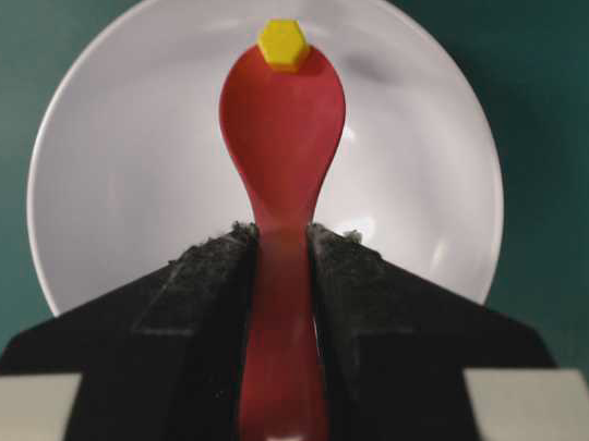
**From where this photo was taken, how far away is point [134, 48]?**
Approx. 23.8cm

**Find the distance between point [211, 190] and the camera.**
Approx. 27.3cm

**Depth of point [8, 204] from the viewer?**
Approx. 29.9cm

